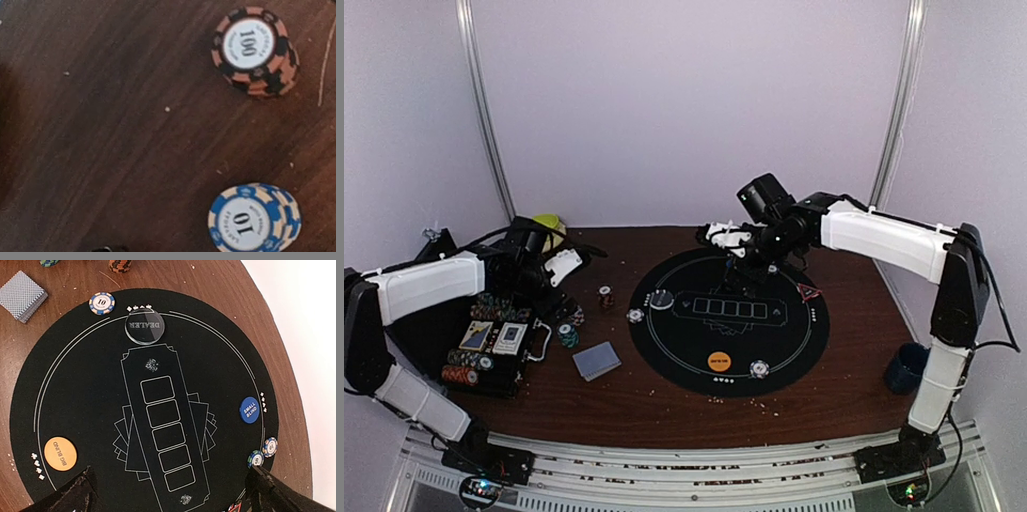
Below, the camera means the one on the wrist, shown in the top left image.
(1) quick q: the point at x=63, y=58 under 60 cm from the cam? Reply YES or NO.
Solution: YES
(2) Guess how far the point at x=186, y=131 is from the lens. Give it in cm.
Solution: 22.8 cm
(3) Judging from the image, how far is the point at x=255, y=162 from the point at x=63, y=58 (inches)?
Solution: 7.6 in
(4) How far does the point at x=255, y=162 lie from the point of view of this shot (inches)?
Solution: 7.9 in
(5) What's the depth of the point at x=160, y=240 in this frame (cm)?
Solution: 22.9 cm
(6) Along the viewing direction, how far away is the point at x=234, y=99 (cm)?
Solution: 21.3 cm
